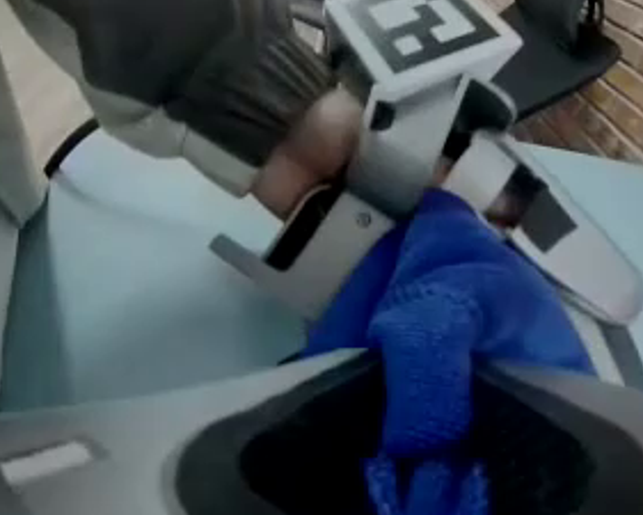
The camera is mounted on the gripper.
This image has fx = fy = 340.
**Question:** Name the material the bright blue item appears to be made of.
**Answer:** Soft fabric

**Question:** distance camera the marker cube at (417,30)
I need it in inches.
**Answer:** 4.4

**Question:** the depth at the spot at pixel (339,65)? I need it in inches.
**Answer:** 5.2

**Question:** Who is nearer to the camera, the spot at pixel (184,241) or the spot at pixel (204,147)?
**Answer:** spot at pixel (204,147)

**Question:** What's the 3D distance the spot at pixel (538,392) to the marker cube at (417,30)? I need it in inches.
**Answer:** 5.1

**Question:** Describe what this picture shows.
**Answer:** A person's hand holds a gripper device with a black-and-white marker on top, above a light blue surface with a bright blue cloth bunched up near the camera.

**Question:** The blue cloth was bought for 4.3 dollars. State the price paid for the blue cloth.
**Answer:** The blue cloth cost 4.3 dollars.

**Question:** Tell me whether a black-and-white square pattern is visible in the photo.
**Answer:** Yes, it is.

